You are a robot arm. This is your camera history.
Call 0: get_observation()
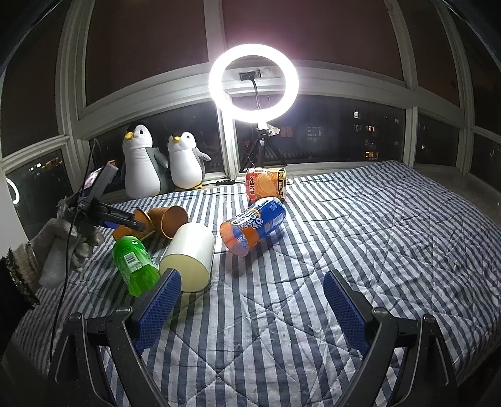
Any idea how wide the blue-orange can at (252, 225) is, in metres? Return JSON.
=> {"answer_m": 0.058}
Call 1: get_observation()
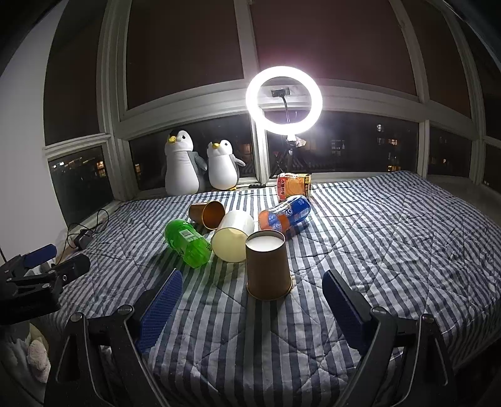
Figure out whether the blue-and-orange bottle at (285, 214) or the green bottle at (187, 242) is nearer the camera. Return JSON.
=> {"answer": "green bottle"}
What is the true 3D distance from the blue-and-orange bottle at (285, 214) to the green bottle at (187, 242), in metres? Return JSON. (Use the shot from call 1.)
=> {"answer_m": 0.206}
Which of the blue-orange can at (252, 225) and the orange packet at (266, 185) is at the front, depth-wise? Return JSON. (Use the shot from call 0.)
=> {"answer": "blue-orange can"}
